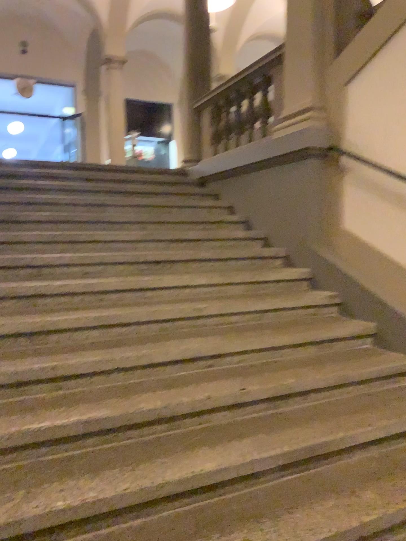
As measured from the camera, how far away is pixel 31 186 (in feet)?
14.3

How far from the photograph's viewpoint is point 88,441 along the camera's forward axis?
1909mm

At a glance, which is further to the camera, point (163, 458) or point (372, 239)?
point (372, 239)

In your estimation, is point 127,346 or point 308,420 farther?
point 127,346

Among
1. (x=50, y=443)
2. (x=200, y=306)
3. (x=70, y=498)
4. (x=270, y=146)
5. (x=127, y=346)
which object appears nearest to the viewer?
(x=70, y=498)

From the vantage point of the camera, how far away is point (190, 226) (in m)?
4.05

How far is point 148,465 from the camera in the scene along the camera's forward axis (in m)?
1.77

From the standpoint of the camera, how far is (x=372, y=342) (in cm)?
293

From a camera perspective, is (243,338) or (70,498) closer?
(70,498)

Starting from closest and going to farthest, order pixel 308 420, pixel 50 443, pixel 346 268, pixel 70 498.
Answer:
pixel 70 498 → pixel 50 443 → pixel 308 420 → pixel 346 268

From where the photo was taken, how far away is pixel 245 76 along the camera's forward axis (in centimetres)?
478

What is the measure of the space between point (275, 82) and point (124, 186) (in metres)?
1.84

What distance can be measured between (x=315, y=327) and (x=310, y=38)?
2326mm

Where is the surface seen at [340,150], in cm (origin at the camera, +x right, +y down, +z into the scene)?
(104, -86, 338)

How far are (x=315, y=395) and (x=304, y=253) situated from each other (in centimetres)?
141

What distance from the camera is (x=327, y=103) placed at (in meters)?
3.47

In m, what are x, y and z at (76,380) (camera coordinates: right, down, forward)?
(-0.62, 0.57, 2.21)

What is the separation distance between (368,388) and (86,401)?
60.5 inches

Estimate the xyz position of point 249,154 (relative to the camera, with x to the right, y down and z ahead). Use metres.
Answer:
(0.43, -1.00, 4.08)

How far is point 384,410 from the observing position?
2.30 metres

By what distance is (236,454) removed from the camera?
1868 mm

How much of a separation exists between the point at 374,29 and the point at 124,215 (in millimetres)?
2386

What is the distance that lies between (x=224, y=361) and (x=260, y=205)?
1.96m
